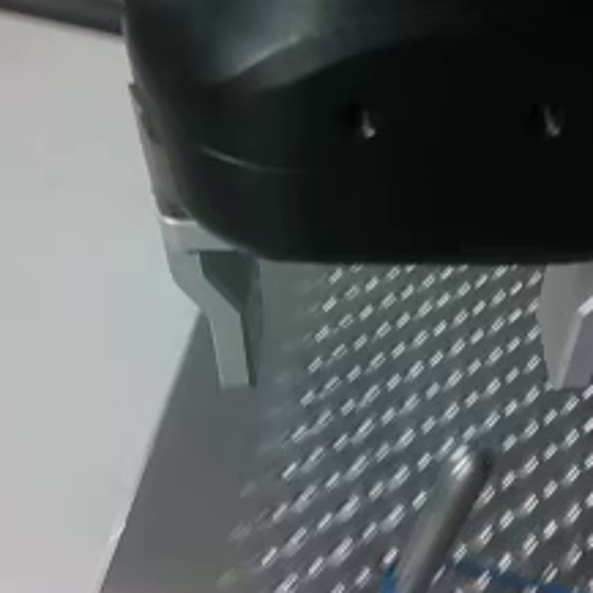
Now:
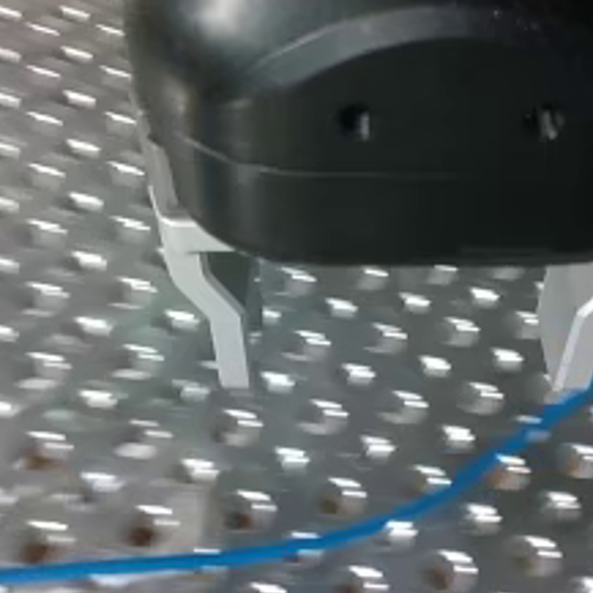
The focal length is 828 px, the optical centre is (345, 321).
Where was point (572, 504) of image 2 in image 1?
out of view
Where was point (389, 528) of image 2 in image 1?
out of view
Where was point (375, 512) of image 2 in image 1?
out of view
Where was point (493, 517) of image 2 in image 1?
out of view
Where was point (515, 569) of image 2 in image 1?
out of view
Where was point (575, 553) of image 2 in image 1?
out of view
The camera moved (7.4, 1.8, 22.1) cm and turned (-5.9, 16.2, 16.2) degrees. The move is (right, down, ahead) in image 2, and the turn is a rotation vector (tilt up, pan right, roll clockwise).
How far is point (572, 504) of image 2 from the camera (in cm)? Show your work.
Match in image 1: out of view, so can't triangulate
Estimated depth ≈ 19.0 cm
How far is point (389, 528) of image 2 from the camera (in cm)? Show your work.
Match in image 1: out of view, so can't triangulate
Estimated depth ≈ 17.7 cm
